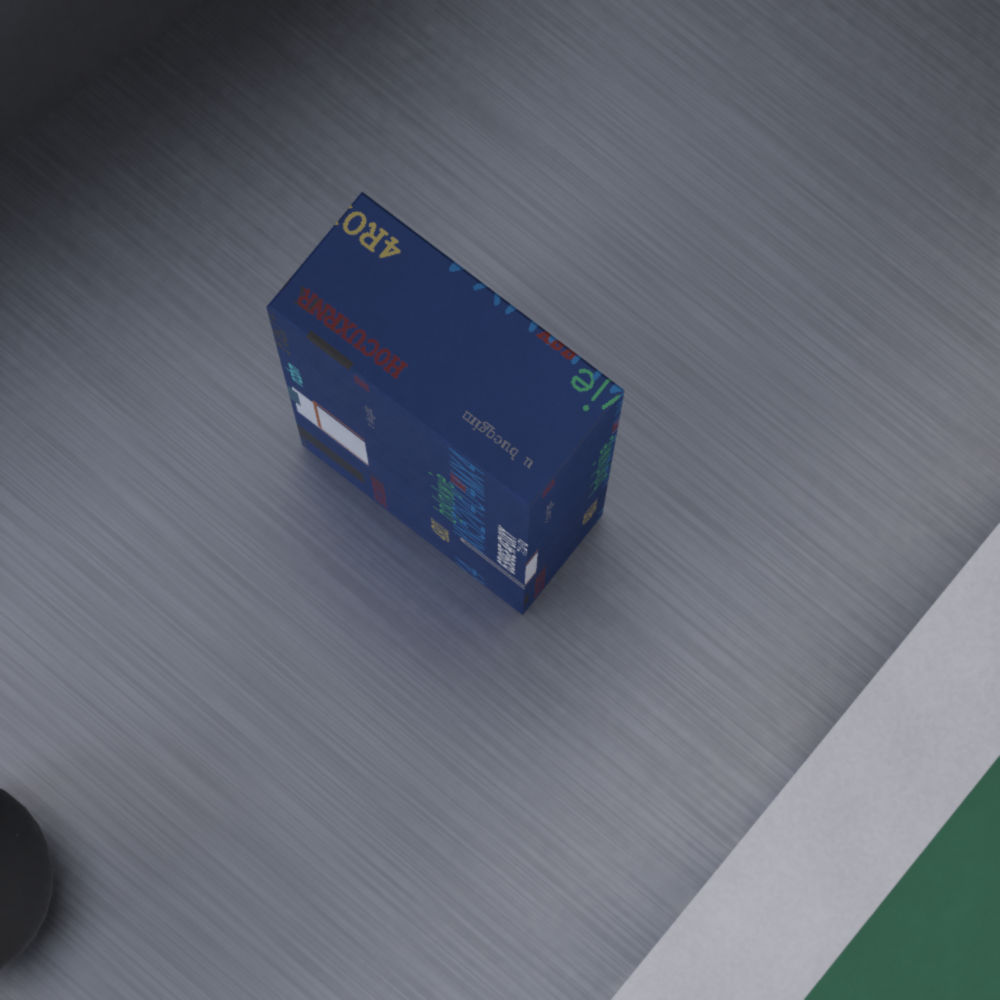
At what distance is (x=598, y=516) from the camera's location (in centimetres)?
92.1

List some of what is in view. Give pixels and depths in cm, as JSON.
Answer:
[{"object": "box", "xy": [445, 402], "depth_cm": 77.5}]

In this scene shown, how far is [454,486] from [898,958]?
2.929 feet

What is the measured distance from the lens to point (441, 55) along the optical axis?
95.9 centimetres

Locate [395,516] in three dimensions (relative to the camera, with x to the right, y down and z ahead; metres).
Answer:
(-0.032, 0.005, 0.926)

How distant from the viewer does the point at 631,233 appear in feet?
3.108

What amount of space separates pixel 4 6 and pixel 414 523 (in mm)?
191

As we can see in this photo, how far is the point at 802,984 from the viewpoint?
0.416 m

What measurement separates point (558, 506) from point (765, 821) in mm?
400

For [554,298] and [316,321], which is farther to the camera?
[554,298]

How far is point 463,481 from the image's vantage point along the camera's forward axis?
0.800 m

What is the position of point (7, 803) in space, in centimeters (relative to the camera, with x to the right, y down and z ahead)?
(-13.9, 8.6, 86.8)

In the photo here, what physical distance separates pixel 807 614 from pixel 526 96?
0.184 metres

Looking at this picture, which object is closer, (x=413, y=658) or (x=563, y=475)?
(x=563, y=475)

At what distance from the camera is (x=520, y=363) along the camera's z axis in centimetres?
77.7

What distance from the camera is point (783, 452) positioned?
3.061 ft

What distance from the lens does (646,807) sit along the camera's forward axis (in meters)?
0.910

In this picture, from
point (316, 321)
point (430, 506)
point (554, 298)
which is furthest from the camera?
point (554, 298)
